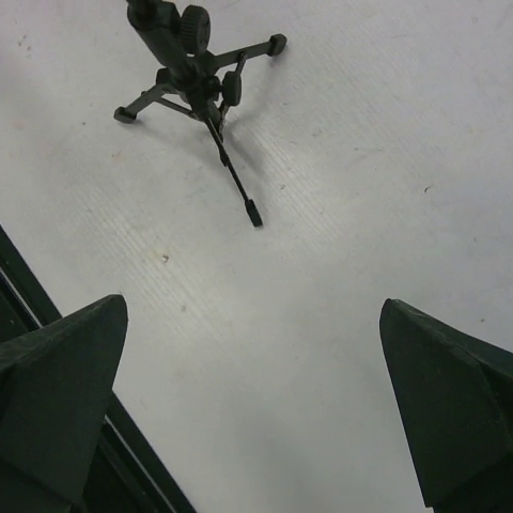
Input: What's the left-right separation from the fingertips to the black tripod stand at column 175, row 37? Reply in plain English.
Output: I need to move sideways to line up with the black tripod stand at column 175, row 37, and the move is 3.8 cm to the left.
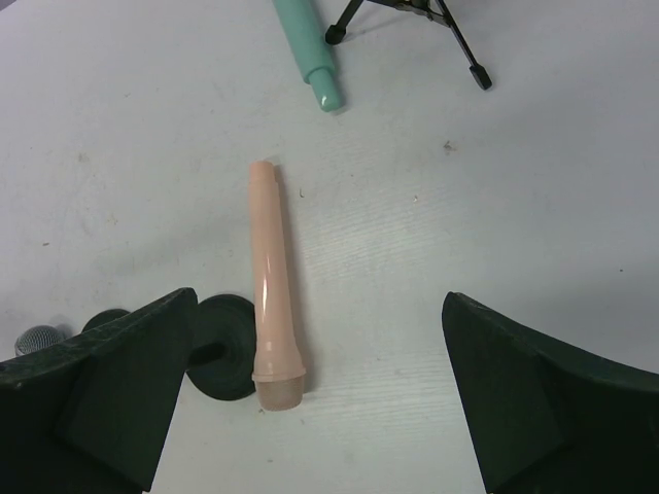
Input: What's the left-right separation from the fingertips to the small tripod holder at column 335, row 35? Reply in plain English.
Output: I need to move sideways to line up with the small tripod holder at column 335, row 35, and the move is 1.0 cm to the right.
